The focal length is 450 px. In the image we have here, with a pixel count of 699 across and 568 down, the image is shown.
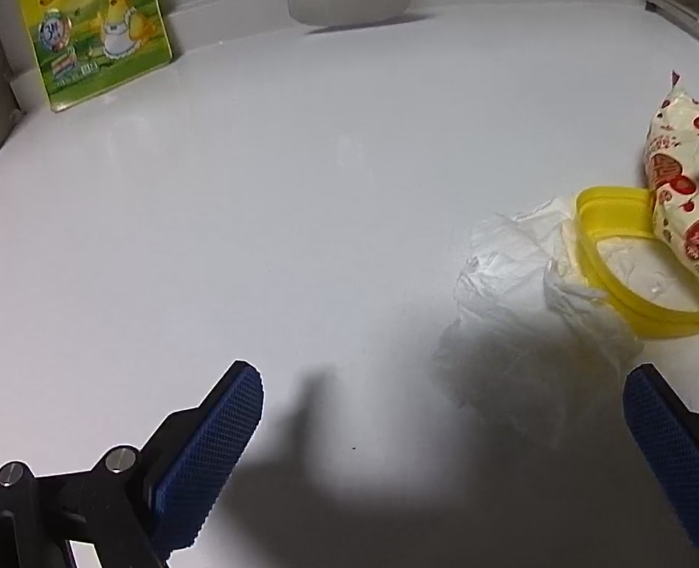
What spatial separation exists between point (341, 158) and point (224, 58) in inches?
7.14

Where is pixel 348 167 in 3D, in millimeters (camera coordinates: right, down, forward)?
(-1, -57, 216)

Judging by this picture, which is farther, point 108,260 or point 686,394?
point 108,260

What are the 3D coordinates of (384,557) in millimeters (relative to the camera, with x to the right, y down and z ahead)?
(6, 80, 114)

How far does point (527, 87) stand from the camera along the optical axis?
9.72 inches

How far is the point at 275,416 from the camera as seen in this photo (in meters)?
0.146

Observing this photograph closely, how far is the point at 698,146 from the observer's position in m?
0.134

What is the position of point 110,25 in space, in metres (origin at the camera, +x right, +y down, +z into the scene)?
(-0.208, -0.197, 0.287)

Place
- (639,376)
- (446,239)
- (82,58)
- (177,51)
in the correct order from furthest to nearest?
(177,51)
(82,58)
(446,239)
(639,376)

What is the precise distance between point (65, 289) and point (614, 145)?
297 millimetres

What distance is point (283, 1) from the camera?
0.321 m

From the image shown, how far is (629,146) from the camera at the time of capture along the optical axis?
204 mm

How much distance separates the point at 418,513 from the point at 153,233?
0.170 m

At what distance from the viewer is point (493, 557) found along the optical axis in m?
0.108

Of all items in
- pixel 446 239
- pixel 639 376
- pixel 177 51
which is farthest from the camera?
pixel 177 51

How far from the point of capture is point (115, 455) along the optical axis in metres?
0.076

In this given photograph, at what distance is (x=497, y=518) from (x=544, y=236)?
0.334 feet

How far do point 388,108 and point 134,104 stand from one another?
0.656 ft

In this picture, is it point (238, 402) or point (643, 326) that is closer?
point (238, 402)

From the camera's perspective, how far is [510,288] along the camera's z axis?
5.70 inches

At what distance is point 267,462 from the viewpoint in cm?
13.7

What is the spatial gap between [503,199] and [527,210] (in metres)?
0.013

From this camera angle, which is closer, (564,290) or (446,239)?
(564,290)
